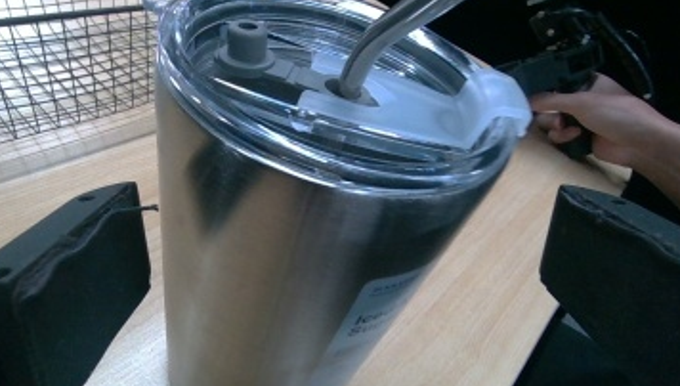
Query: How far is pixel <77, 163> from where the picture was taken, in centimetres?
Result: 26.0 cm
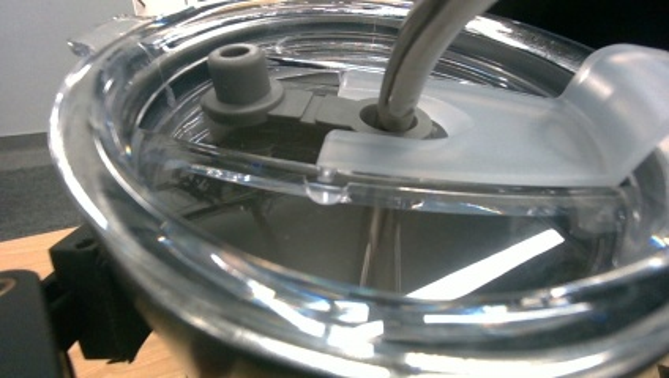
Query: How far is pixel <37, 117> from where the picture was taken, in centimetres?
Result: 137.0 cm
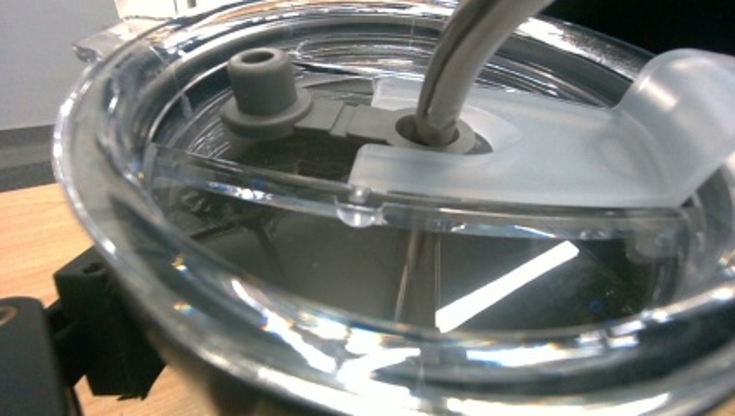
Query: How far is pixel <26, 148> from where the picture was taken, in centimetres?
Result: 139.9 cm
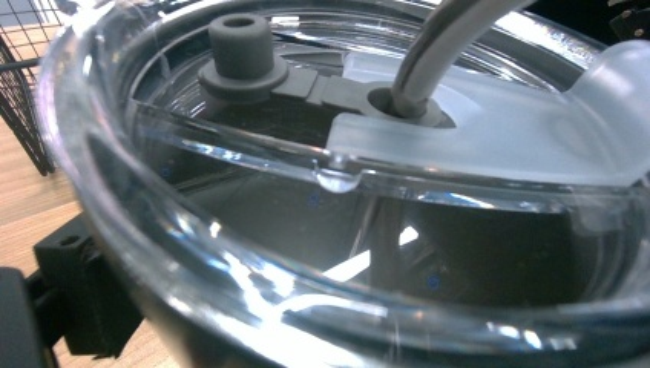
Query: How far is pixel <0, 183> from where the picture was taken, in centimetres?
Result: 22.4 cm
